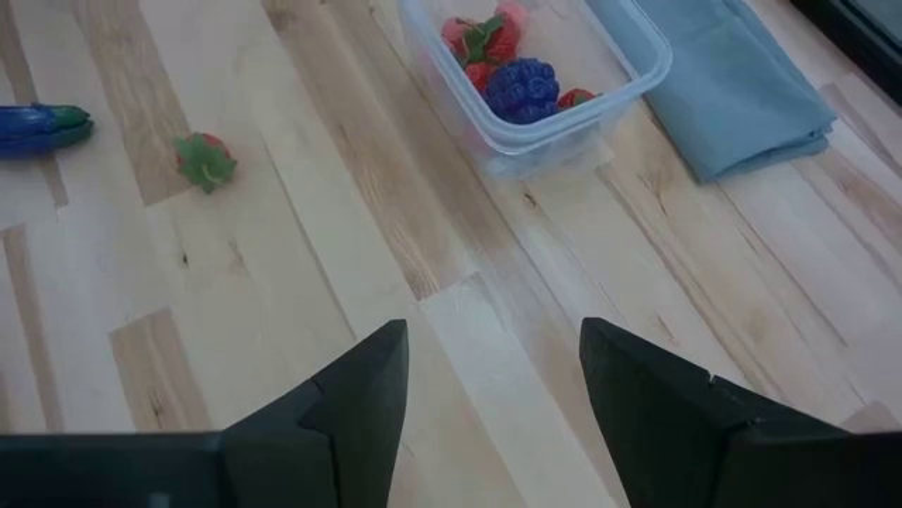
For alignment with the strawberry seen at [481, 69], how much vertical motion in the tool frame does the gripper need? Use millimetres. Positive means up. 65
How far are the gripper fingertips from the blue-purple berry seen at [522, 91]? Use millimetres. 224
Along the direction of approach, how far does the strawberry seen at [481, 69] lie ahead of the tips? Use millimetres. 245
